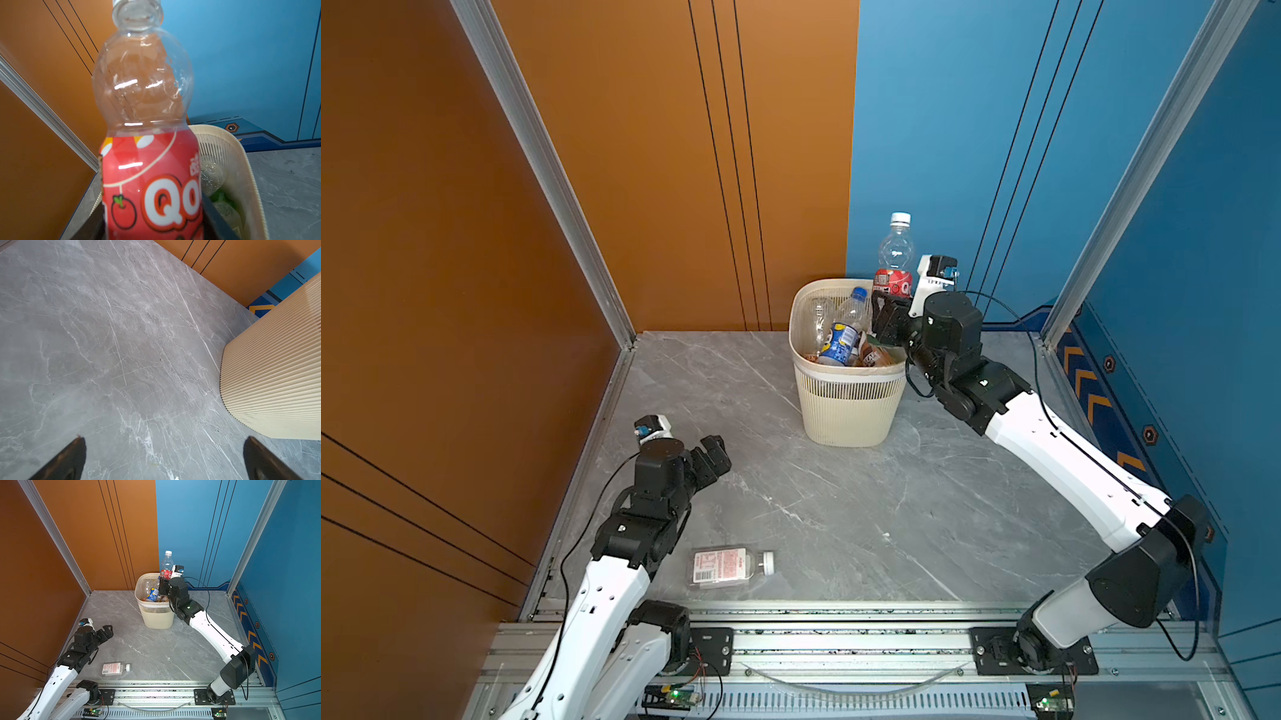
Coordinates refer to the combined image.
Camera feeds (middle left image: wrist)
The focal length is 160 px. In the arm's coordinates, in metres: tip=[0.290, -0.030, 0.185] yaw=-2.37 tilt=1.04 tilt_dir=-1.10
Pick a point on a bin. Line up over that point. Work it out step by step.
Bin: at (304, 374)
Where the gripper would land: (107, 449)
Error right in the image ~ 0.205 m
Error up in the image ~ 0.079 m
Image right, in the arm's axes = (cos(yaw), sin(yaw)) = (cos(-2.37), sin(-2.37)) = (-0.717, -0.697)
Image up, in the arm's axes = (-sin(yaw), cos(yaw)) = (0.697, -0.717)
Move = error right * image right + error up * image up = 0.205 * (-0.717, -0.697) + 0.079 * (0.697, -0.717) = (-0.092, -0.200) m
New position = tip + move = (0.290, -0.030) + (-0.092, -0.200) = (0.198, -0.230) m
Distance to move = sqrt((-0.092)**2 + (-0.200)**2) = 0.220 m
Already lined up (within 0.02 m)? 0.220 >= 0.02, so no
